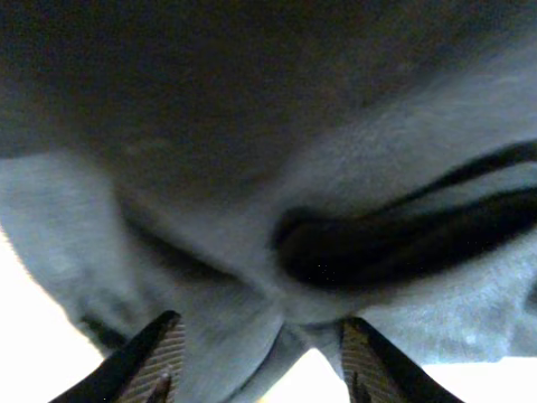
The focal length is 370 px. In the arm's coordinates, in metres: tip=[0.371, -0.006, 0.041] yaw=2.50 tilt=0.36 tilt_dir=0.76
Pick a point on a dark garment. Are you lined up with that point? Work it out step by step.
Dark garment: pixel (275, 169)
Spot straight below the gripper: (267, 246)
Gap right in the picture ≈ 0.001 m
Gap up in the picture ≈ 0.028 m
Picture right, in the arm's axes = (cos(yaw), sin(yaw)) = (cos(2.50), sin(2.50)) = (-0.801, 0.598)
Picture up, in the arm's axes = (-sin(yaw), cos(yaw)) = (-0.598, -0.801)
Move = gap right × picture right + gap up × picture up = 0.001 × (-0.801, 0.598) + 0.028 × (-0.598, -0.801) = (-0.018, -0.022) m
Target = tip + move = (0.371, -0.006) + (-0.018, -0.022) = (0.353, -0.028) m
Length of the move = √((-0.018)² + (-0.022)²) = 0.028 m
Lined up (within 0.02 m)? 0.028 ≥ 0.02, so no
